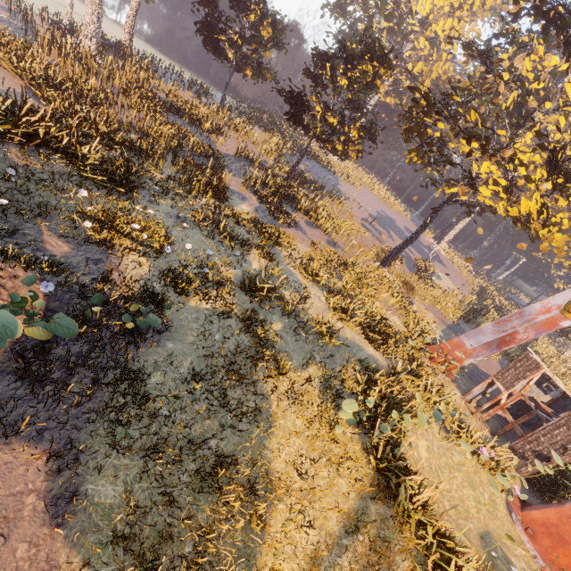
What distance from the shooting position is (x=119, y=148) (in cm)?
1430

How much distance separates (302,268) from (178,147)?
435 inches

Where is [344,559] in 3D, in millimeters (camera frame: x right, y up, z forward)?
(1317, -6088, 6336)

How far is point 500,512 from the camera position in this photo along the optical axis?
10.1 metres

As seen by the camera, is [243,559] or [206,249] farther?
[206,249]

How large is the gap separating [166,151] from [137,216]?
828 centimetres

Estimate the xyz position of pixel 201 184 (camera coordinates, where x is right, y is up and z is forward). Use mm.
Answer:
(-4448, 5342, 15062)

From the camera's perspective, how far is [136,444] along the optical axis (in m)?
6.20

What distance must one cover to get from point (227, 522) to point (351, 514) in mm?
2934

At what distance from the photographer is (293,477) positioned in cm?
728

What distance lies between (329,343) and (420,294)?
1522cm

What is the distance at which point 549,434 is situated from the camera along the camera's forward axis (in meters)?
11.8

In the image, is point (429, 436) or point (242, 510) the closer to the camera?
point (242, 510)

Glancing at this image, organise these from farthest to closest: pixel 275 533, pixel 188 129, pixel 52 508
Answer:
pixel 188 129 > pixel 275 533 > pixel 52 508

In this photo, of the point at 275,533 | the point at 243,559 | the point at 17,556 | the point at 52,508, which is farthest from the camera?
the point at 275,533

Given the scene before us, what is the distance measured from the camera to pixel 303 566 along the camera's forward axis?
20.1 ft

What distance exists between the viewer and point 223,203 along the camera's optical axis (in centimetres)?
1678

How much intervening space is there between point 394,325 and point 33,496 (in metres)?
17.0

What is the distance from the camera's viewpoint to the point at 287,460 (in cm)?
750

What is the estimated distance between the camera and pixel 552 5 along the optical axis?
50.8 ft

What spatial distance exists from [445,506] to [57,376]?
39.1ft

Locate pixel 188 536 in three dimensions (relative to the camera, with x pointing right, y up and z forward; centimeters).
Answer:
(-192, -498, 566)

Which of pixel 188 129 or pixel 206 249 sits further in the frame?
pixel 188 129
